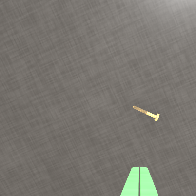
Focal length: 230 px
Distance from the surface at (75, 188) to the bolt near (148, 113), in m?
About 0.105 m
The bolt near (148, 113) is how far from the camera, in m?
About 0.210 m
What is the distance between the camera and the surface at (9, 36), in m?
About 0.227 m
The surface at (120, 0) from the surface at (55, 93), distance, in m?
About 0.105 m
